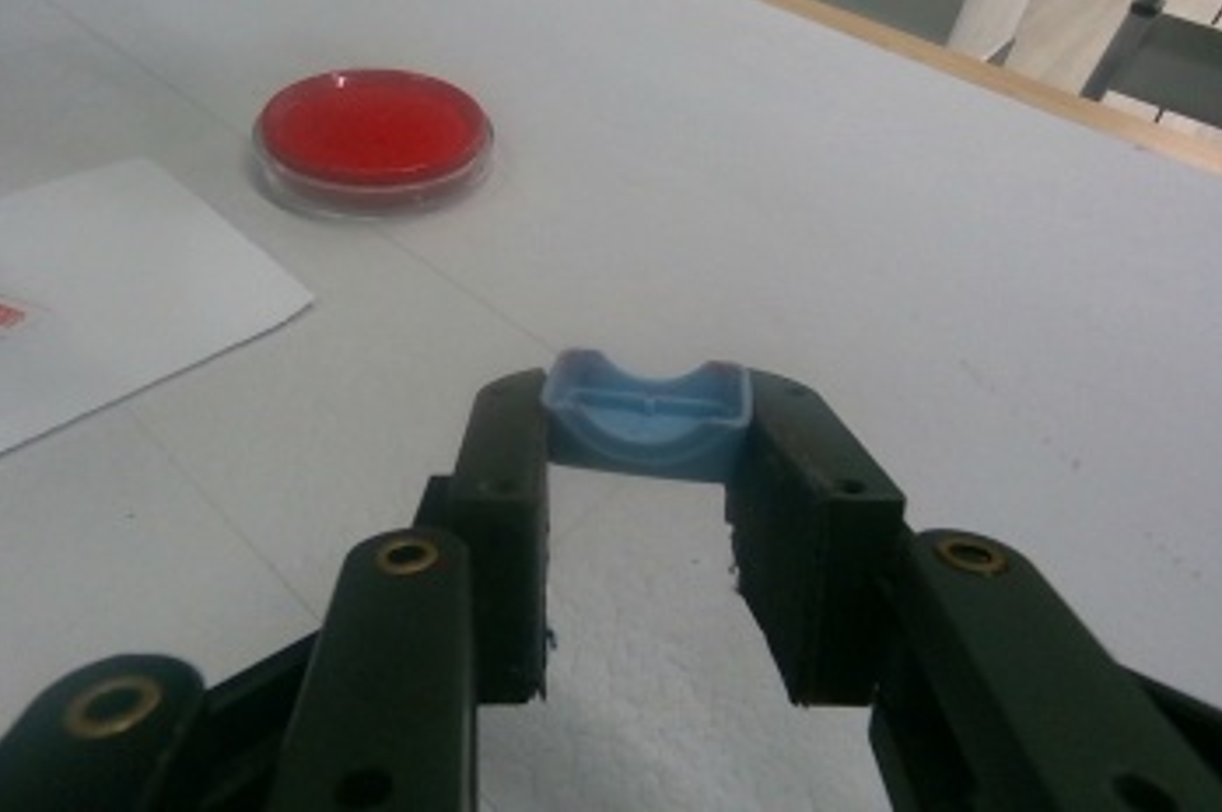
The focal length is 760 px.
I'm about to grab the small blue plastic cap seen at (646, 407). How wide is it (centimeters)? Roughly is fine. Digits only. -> 1
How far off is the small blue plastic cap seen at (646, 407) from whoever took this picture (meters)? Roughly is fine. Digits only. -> 0.08
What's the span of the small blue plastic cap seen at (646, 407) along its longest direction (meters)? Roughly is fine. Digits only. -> 0.02
